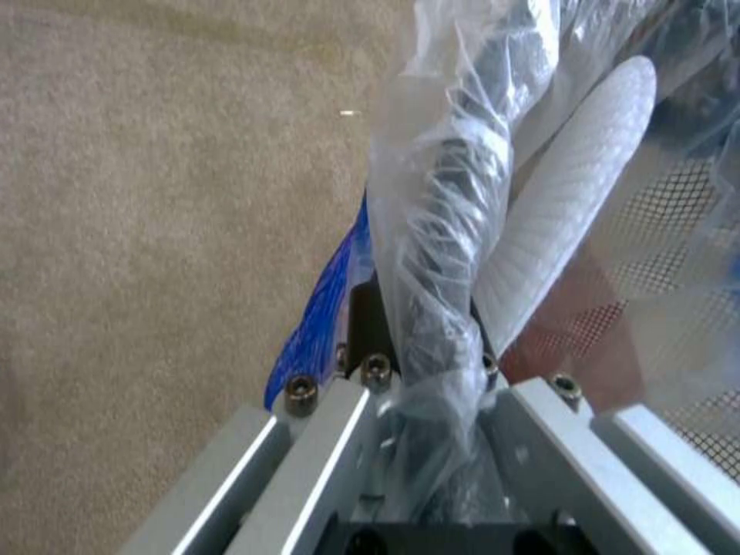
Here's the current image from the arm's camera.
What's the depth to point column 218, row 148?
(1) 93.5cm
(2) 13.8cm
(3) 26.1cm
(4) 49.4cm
4
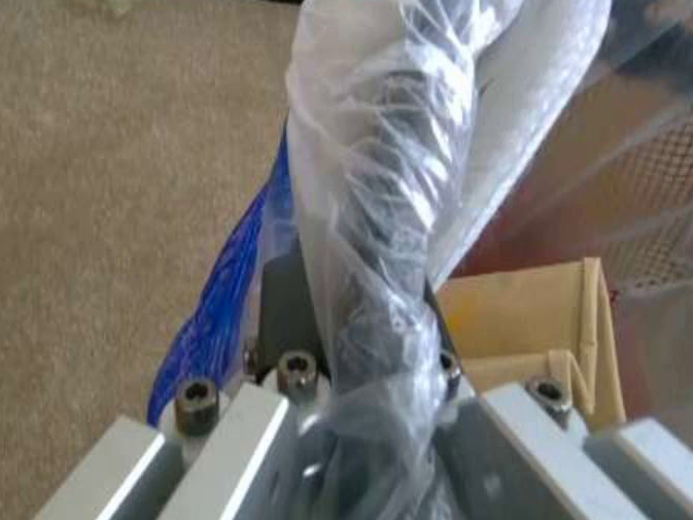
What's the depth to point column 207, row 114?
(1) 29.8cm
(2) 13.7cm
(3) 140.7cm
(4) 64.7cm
4
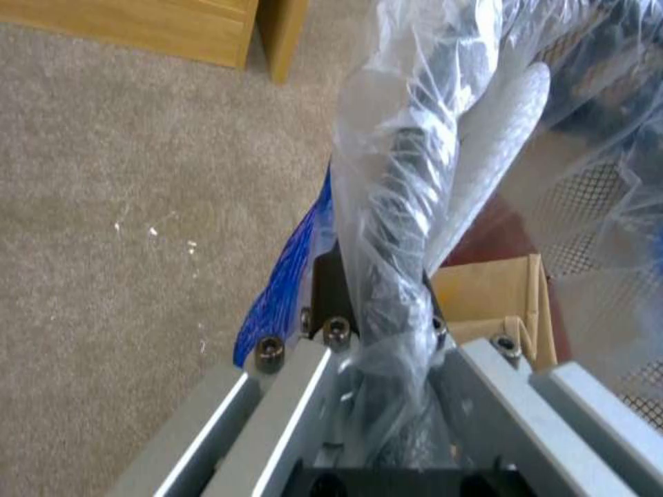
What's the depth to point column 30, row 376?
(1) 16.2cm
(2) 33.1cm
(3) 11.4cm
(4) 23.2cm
2
